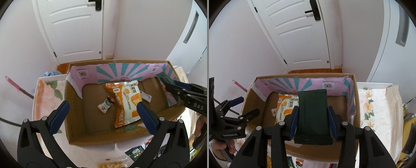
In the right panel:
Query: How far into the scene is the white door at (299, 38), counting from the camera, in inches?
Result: 35 inches
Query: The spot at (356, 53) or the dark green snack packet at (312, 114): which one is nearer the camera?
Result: The dark green snack packet at (312, 114)
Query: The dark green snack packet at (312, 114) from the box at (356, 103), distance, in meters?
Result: 0.08 meters
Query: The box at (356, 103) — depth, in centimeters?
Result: 12 centimeters
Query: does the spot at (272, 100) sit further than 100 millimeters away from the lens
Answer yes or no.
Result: Yes
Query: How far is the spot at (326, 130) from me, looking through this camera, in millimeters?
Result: 95 millimeters
